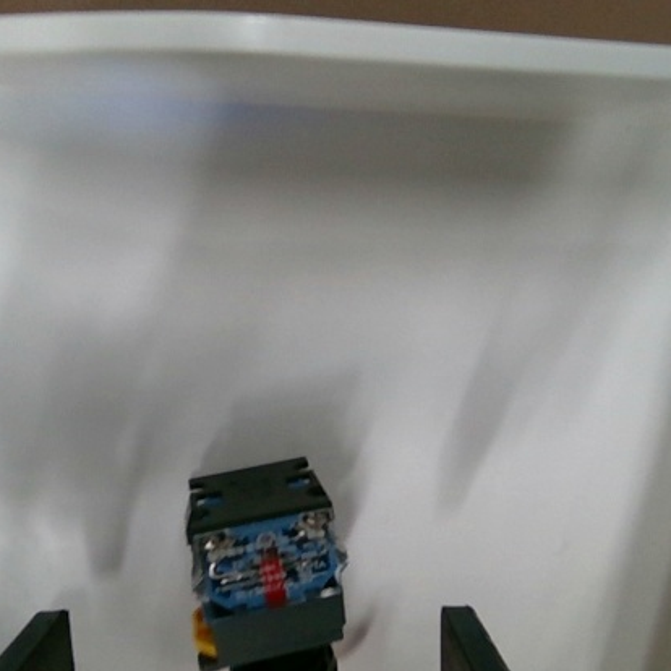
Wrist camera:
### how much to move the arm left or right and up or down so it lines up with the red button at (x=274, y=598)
right 5 mm / up 12 mm

